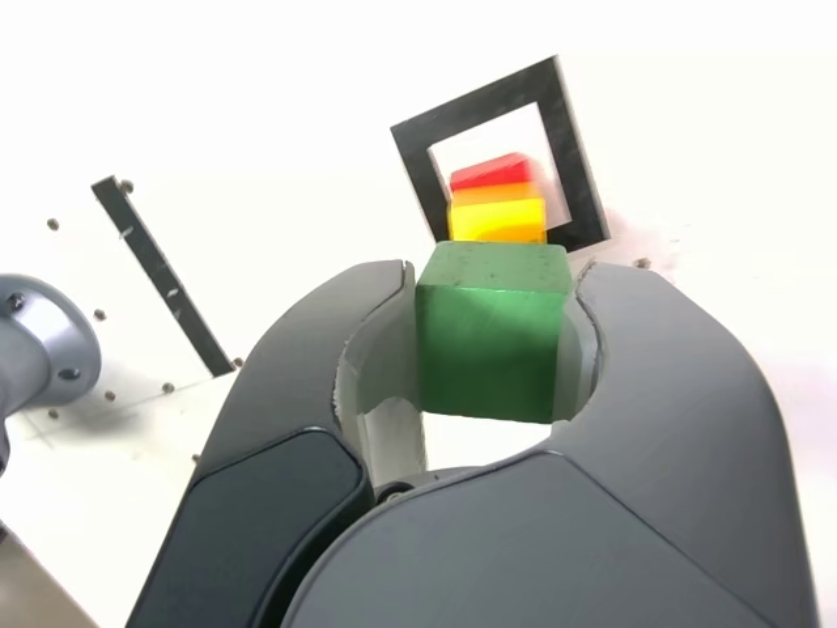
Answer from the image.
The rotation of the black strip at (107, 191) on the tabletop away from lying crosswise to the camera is 67 deg.
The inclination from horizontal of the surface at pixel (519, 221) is 12 deg.
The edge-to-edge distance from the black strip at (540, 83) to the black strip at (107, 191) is 17.2 cm.
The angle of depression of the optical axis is 65 deg.
